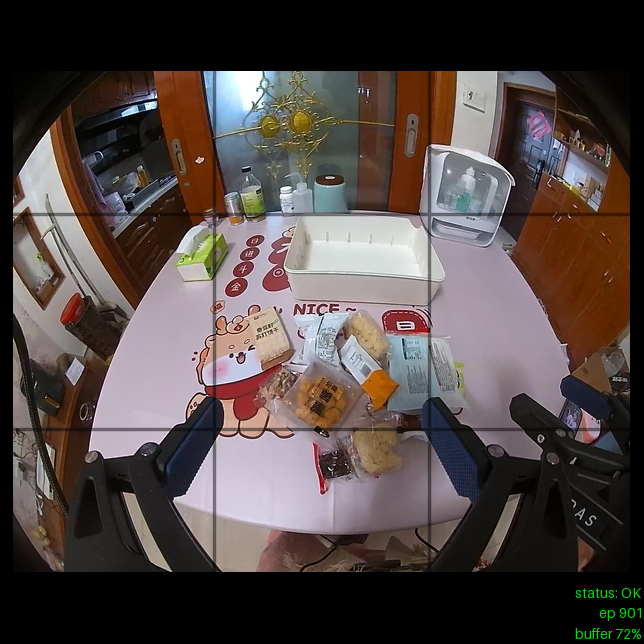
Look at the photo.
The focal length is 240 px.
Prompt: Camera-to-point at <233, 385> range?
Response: 386 millimeters

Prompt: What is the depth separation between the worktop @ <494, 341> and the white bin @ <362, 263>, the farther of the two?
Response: 150 millimeters

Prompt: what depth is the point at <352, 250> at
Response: 599 millimeters

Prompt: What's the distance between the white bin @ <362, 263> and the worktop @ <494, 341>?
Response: 367 millimeters

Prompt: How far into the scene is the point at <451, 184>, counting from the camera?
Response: 503 millimeters

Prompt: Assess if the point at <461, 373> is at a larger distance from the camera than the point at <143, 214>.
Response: no

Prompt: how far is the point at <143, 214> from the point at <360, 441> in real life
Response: 1778 millimeters

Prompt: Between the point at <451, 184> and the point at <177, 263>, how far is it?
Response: 784 millimeters

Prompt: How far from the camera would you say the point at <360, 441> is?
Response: 300 millimeters

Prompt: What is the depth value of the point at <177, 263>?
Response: 517 millimeters

